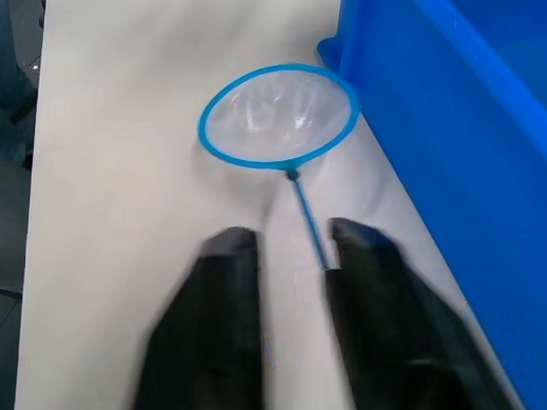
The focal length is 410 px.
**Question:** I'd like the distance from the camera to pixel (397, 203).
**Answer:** 18.7 centimetres

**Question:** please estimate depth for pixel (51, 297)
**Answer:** 15.3 centimetres

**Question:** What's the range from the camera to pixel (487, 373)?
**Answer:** 6.4 centimetres

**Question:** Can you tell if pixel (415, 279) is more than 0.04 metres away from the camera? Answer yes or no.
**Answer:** yes

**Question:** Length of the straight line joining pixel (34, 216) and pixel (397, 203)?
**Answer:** 15.9 centimetres

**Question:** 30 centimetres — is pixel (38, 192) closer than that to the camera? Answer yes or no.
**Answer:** yes

